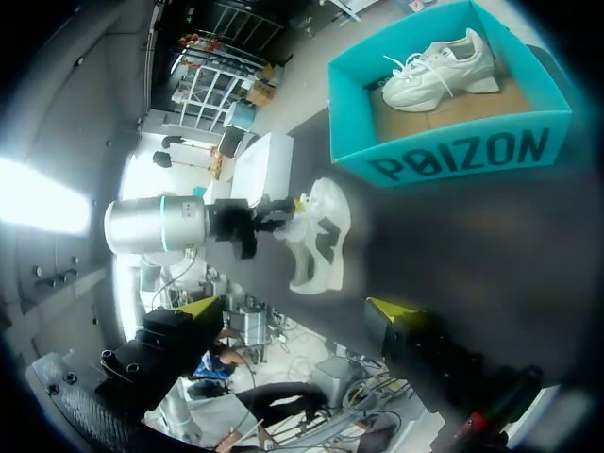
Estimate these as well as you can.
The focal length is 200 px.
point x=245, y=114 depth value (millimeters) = 3288
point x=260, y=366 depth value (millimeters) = 2311
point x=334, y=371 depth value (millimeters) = 996
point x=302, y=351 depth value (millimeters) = 1659
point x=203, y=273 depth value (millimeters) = 4226
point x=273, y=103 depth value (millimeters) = 2815
